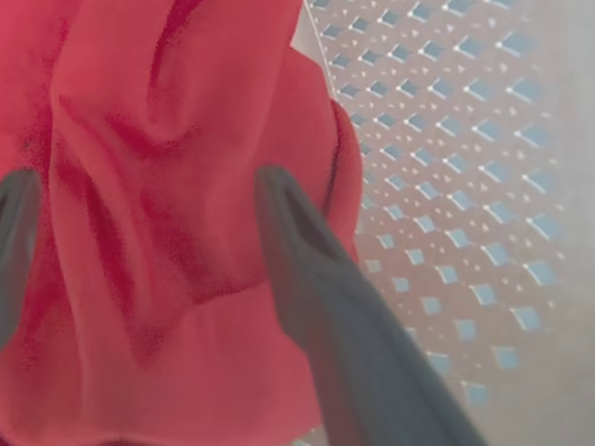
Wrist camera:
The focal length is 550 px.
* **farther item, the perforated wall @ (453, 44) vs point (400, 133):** point (400, 133)
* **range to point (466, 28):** 7.0 inches
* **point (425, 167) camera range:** 8.8 inches
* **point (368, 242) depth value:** 9.9 inches
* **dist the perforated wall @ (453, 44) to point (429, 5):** 0.6 inches
